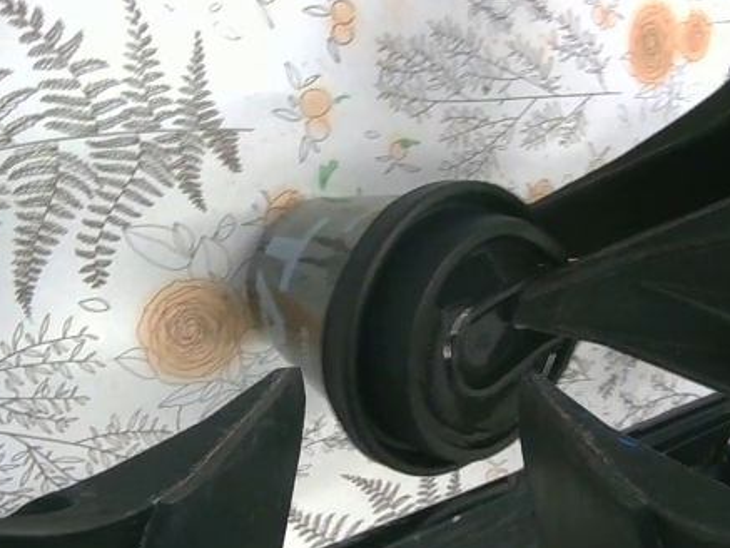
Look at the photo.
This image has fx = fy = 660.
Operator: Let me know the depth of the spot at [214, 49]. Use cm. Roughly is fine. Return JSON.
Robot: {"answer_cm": 24}
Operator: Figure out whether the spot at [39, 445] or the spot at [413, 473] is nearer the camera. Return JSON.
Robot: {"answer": "spot at [413, 473]"}
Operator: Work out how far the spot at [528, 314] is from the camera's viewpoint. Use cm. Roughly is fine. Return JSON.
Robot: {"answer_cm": 19}
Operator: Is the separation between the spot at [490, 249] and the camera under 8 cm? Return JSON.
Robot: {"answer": false}
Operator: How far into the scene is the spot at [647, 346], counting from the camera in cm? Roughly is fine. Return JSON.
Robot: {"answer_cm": 18}
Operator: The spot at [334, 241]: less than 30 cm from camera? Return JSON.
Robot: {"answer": true}
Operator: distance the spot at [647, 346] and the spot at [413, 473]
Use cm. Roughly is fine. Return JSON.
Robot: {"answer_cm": 8}
